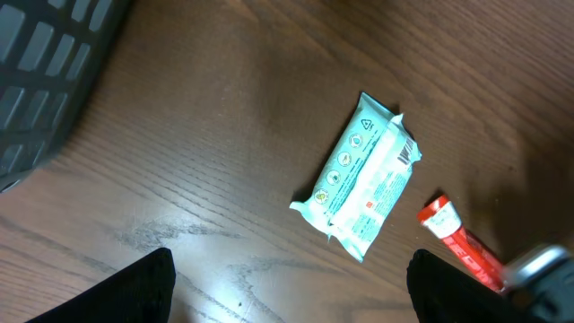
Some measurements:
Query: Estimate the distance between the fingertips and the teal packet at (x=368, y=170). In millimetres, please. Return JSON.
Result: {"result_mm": 175}
